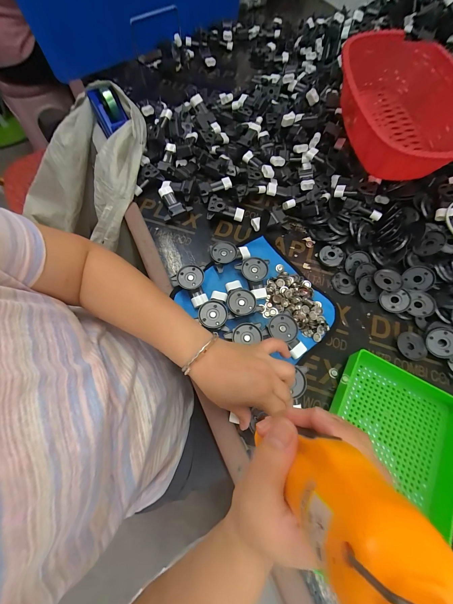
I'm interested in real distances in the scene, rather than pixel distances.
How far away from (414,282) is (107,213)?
1.794 ft

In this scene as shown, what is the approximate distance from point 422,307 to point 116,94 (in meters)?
0.673

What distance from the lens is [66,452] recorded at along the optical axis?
0.195 m

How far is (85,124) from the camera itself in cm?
51.9

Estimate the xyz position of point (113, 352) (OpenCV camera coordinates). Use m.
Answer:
(-0.151, 0.067, 0.318)

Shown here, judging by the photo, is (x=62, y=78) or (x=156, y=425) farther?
(x=62, y=78)

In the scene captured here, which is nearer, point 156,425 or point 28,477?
point 28,477

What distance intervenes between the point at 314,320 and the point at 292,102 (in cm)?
51.1

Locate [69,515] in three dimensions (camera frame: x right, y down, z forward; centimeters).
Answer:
(-12.2, 16.6, 18.5)

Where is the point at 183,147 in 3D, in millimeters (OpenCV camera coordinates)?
(-84, -298, 459)

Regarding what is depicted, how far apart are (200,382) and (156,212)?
344 mm

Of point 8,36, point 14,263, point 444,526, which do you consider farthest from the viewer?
point 8,36

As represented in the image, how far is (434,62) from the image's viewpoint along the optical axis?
429mm

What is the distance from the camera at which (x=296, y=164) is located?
0.499 metres

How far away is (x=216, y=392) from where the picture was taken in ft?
0.829

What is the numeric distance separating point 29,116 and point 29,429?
1.554 metres

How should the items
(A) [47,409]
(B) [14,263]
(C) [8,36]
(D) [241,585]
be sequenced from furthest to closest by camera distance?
1. (C) [8,36]
2. (B) [14,263]
3. (A) [47,409]
4. (D) [241,585]

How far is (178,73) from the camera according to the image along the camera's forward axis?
61.9cm

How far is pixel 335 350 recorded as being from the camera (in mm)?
365

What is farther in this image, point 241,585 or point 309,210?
point 309,210

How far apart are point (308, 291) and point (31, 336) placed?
355mm

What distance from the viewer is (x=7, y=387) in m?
0.178

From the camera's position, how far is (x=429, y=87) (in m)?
0.451
